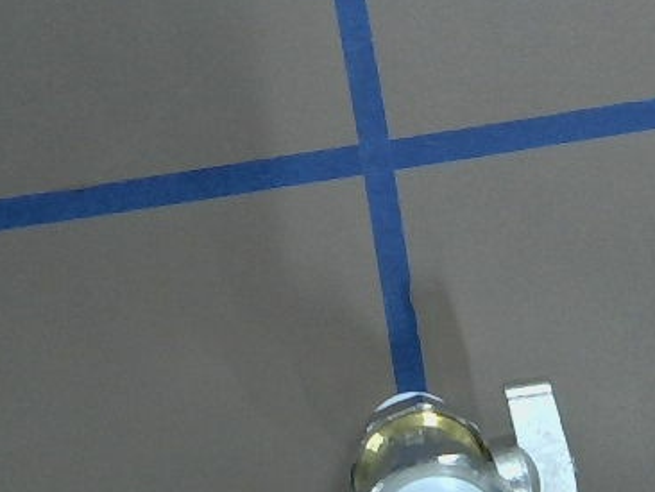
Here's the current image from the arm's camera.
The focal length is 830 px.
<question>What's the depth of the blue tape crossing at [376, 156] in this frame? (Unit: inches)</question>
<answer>10.5 in</answer>
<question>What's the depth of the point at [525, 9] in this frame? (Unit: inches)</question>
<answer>10.2 in</answer>
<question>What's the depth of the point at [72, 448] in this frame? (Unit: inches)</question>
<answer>10.9 in</answer>
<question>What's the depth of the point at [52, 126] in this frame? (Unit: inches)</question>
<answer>10.6 in</answer>
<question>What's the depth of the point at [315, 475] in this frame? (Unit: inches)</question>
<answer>10.9 in</answer>
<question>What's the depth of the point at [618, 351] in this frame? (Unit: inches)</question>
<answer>10.6 in</answer>
